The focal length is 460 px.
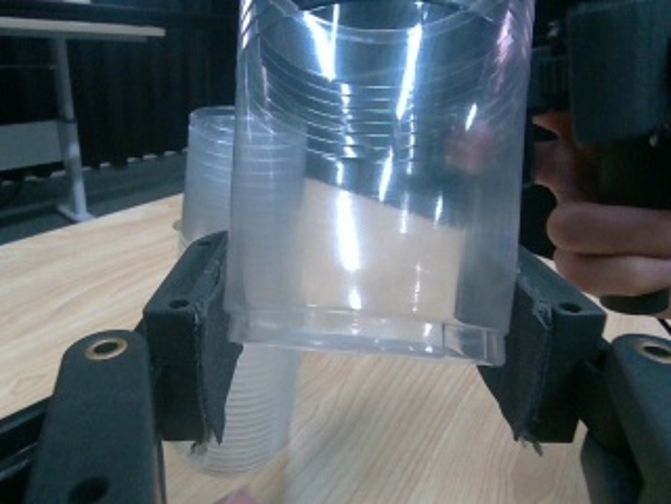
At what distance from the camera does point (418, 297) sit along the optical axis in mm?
77

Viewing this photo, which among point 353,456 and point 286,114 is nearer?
point 286,114

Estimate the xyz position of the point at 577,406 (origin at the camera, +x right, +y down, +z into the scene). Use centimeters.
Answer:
(4.1, 2.6, 7.9)

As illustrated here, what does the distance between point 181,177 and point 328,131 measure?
2.41 metres

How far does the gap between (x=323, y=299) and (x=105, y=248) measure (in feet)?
1.40

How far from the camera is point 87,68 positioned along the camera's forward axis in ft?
6.60

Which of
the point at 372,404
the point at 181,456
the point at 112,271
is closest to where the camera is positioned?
the point at 181,456

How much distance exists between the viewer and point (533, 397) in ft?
0.26

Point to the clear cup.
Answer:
(370,179)

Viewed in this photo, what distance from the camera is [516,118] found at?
3.10 inches

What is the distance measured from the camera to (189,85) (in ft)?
8.19

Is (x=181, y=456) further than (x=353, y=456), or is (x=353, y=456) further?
(x=353, y=456)

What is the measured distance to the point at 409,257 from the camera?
0.252 feet

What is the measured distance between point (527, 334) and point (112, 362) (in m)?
0.07

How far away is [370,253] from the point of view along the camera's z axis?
0.08m

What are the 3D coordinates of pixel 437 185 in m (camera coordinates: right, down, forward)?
(0.017, -0.011, 0.077)

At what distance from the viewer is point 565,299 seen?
0.266 feet

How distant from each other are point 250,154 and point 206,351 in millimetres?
35
